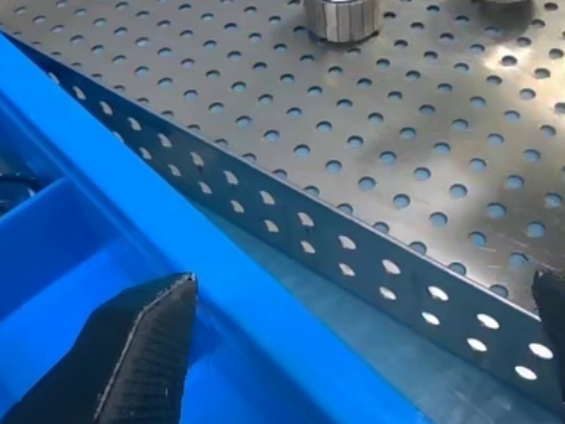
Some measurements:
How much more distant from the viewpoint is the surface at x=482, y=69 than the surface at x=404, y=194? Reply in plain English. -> Approximately 3.5 cm.
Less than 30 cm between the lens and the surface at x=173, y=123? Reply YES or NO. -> YES.
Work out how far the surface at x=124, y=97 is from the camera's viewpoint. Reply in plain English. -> It's about 19.8 cm away.
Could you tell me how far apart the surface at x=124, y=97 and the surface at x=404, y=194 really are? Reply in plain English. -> About 10.5 cm apart.
